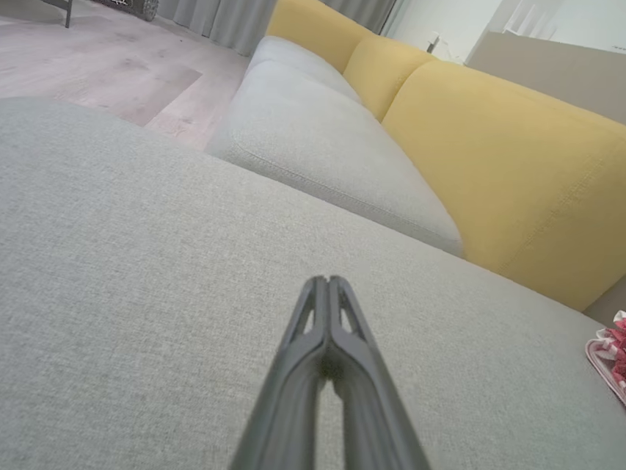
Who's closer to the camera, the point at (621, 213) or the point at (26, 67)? point at (621, 213)
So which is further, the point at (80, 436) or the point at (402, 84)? point at (402, 84)
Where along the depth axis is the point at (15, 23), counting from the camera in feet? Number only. 5.2
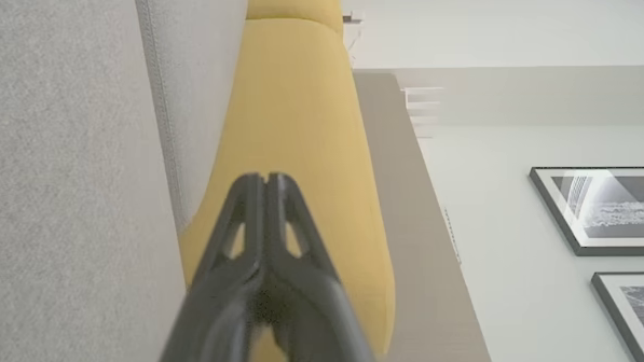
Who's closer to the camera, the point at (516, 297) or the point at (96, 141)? point at (96, 141)
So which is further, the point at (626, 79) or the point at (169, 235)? point at (626, 79)
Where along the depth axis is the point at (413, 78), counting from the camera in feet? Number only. 7.0
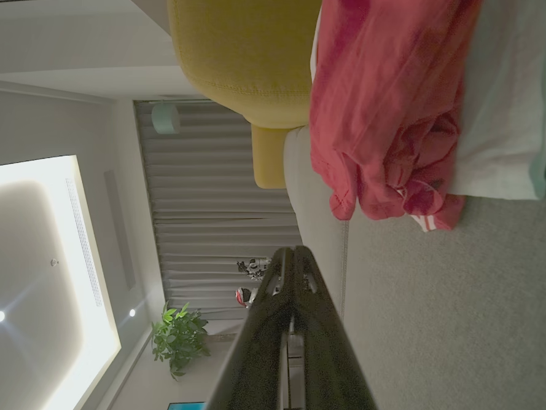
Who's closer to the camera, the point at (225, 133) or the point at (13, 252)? point at (13, 252)
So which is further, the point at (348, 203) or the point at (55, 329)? point at (55, 329)
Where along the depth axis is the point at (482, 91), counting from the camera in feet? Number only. 0.5
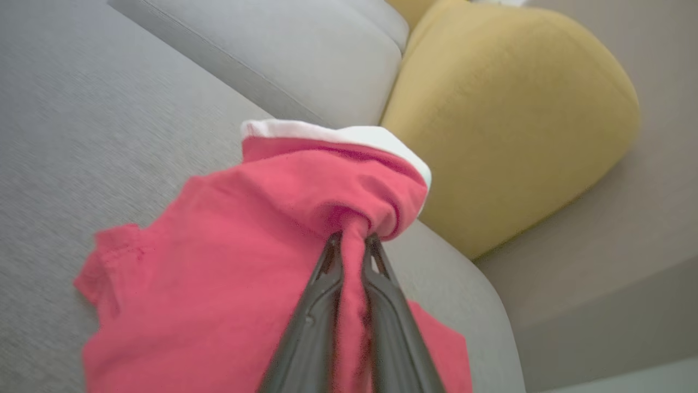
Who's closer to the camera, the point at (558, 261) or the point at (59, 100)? point at (59, 100)
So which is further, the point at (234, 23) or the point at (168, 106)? point at (234, 23)
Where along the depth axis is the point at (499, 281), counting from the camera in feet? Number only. 1.7
